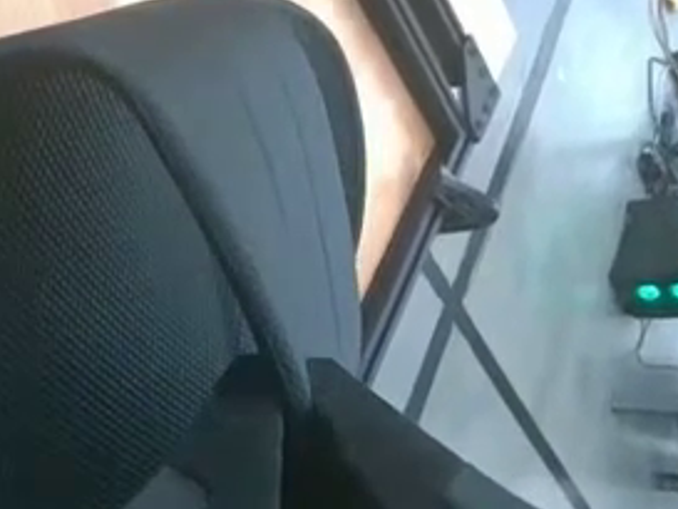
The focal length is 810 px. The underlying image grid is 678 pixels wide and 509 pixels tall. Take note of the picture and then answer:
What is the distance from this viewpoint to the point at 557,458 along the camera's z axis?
2965mm

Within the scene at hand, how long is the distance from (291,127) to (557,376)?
3018 millimetres

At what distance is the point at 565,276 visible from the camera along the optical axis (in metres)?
3.12

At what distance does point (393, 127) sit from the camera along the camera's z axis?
61.6cm

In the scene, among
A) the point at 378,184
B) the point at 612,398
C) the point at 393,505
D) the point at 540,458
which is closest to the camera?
the point at 393,505

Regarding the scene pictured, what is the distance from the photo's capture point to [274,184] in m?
0.12

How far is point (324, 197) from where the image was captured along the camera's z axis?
14.5cm

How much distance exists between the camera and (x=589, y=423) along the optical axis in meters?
3.20

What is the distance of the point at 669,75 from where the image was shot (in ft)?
13.02

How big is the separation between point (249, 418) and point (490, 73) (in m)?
0.66

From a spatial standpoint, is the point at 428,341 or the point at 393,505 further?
the point at 428,341

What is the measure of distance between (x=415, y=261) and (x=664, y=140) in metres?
3.58

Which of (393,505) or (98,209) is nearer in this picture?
(393,505)

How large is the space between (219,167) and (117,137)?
0.050 feet

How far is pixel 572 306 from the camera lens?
3.15 metres

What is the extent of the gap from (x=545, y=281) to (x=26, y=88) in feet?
9.78

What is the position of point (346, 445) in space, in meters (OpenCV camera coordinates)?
(0.000, 0.018, 0.079)

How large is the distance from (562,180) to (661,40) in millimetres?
1181

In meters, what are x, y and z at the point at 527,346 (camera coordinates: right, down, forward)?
(0.613, 0.308, 2.852)

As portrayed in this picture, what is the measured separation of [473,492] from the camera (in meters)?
0.07

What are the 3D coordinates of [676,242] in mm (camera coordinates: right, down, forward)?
(1380, -49, 3676)

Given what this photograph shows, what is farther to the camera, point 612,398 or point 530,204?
point 612,398

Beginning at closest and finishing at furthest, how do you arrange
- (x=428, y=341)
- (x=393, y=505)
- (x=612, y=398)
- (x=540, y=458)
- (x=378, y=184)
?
(x=393, y=505) → (x=378, y=184) → (x=428, y=341) → (x=540, y=458) → (x=612, y=398)
